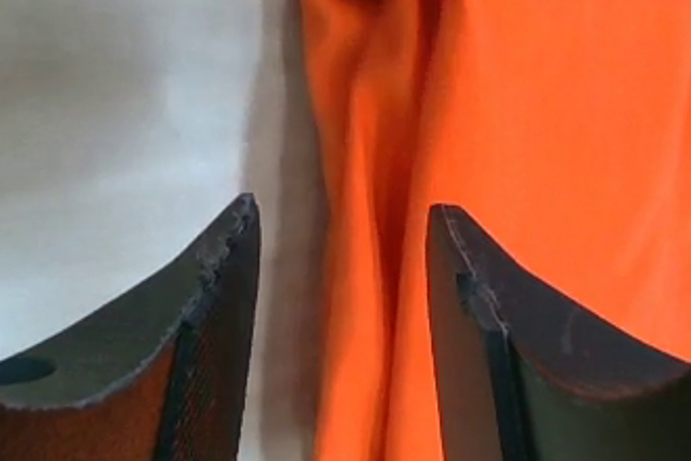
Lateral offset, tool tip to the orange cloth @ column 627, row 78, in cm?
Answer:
right: 8.0
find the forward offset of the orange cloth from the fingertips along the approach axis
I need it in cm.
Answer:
7.9
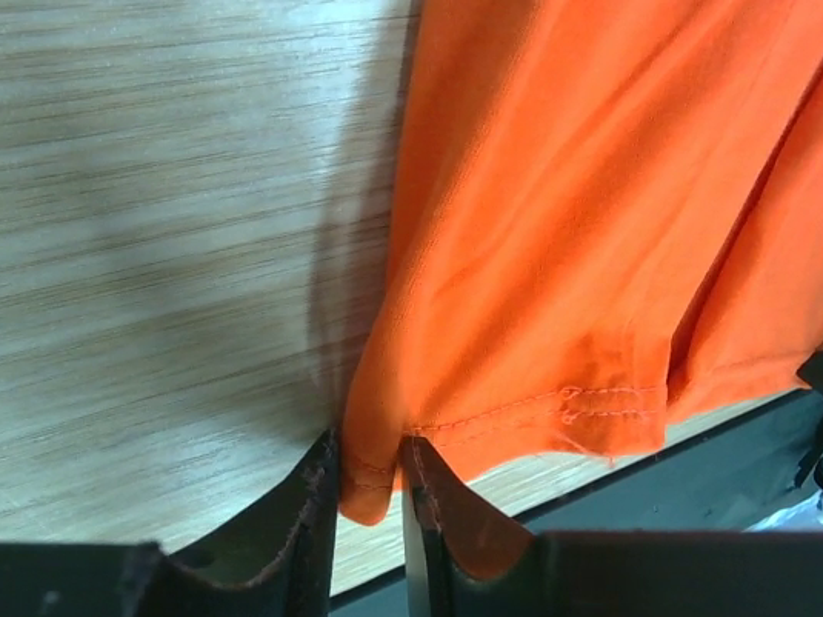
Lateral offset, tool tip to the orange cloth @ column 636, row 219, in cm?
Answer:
right: 6.6
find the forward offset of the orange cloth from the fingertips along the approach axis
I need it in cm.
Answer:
4.2
